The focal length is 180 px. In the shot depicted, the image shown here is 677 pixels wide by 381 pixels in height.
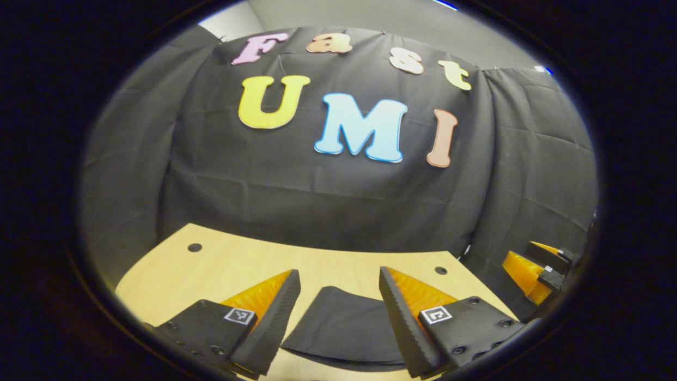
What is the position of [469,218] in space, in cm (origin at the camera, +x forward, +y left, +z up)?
(79.4, -76.6, -17.8)

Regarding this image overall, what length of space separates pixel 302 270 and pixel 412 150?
697 mm

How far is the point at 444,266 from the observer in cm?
53.6

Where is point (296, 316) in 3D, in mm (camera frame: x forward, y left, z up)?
(287, 95, -323)

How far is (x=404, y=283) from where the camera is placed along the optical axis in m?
0.107

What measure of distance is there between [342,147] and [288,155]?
0.756 ft

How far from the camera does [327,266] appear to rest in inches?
20.51

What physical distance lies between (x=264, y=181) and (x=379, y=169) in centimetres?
49.8

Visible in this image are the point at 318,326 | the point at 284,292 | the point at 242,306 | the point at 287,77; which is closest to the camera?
the point at 242,306

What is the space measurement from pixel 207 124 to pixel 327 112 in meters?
0.623

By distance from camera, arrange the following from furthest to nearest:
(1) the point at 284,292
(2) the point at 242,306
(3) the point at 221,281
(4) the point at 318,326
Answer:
(3) the point at 221,281
(4) the point at 318,326
(1) the point at 284,292
(2) the point at 242,306

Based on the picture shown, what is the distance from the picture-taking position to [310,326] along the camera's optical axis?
261 millimetres

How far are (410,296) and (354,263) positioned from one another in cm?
50.9

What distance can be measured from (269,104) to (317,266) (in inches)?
30.32

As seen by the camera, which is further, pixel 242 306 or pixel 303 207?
pixel 303 207

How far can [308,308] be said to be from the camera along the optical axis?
1.050 ft

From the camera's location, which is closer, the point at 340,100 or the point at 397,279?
the point at 397,279

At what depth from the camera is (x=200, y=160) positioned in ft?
2.249

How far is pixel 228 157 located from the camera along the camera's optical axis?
69.2cm

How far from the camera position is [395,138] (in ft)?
2.282

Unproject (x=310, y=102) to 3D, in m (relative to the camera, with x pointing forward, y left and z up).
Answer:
(0.658, 0.119, 0.430)

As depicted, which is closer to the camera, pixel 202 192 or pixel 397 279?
pixel 397 279

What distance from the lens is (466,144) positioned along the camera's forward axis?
0.723 meters
